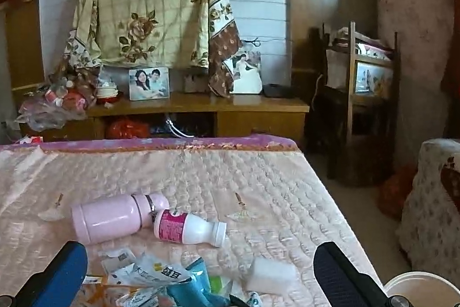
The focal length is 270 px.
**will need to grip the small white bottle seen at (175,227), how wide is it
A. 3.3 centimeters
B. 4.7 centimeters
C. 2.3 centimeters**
B.

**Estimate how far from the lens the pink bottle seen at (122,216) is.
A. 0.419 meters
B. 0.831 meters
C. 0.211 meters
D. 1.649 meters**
A.

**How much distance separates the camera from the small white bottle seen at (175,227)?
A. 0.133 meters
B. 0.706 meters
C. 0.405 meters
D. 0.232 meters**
C.

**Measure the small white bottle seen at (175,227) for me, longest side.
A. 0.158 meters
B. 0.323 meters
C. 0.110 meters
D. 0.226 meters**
C.

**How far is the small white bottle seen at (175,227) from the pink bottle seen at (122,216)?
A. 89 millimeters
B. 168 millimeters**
A.

